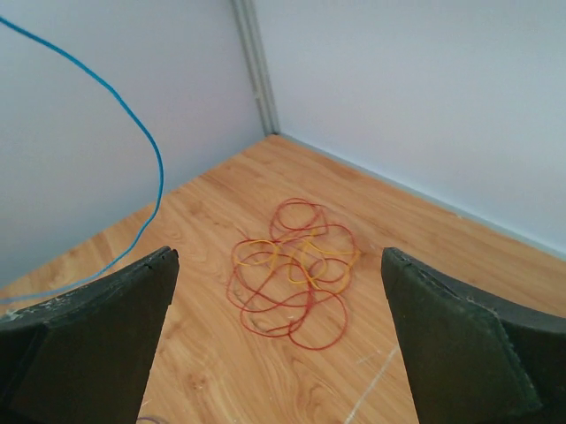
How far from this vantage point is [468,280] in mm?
440

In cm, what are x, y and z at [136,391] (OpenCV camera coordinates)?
(-4.7, 5.9, 11.0)

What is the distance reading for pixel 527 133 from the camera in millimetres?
409

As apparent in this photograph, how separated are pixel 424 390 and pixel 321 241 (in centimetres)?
43.4

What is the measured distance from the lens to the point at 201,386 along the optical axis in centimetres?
39.9

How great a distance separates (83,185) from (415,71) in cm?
62.4

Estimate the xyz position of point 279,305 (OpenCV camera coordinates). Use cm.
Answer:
(-0.1, 12.8, 46.0)

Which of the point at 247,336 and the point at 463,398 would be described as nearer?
the point at 463,398

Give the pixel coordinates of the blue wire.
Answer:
[156,151]

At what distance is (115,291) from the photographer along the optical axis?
0.322ft

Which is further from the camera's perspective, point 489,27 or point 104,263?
point 104,263

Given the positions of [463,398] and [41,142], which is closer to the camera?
[463,398]

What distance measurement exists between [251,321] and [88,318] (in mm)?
389

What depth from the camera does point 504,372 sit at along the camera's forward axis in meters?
0.067

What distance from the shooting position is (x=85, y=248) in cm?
64.7

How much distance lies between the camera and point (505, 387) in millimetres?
68

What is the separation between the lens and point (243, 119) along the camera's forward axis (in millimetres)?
830

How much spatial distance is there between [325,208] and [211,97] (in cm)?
37.2
